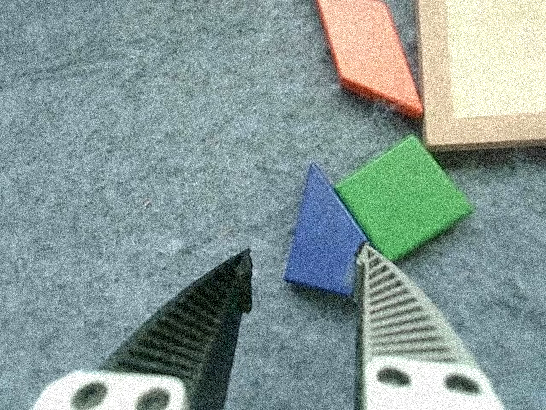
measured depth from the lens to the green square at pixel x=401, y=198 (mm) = 137
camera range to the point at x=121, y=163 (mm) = 180
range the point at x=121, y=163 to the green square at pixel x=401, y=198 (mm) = 125
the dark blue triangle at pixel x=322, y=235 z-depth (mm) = 142
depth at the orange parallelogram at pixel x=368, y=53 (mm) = 150
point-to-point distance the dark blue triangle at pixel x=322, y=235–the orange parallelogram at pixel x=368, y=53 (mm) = 73
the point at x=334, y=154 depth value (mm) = 156
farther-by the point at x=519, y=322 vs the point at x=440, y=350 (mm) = 48
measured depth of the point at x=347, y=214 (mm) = 141
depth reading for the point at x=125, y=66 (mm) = 189
